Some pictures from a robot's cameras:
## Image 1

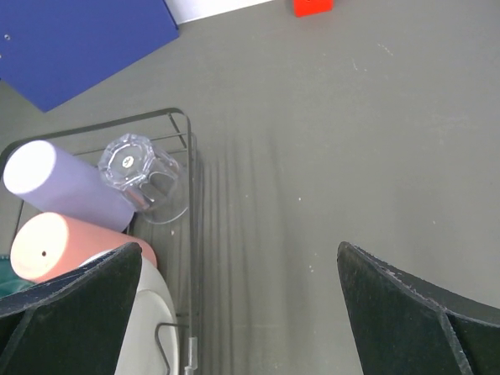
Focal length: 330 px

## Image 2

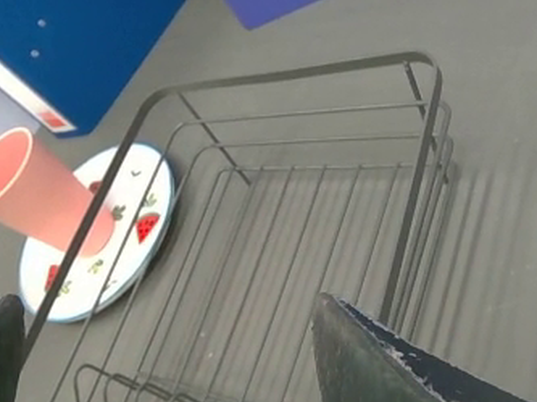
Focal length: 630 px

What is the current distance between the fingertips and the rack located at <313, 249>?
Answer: Estimated at 35.0cm.
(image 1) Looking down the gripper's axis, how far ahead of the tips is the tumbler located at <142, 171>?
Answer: About 16.3cm, forward only.
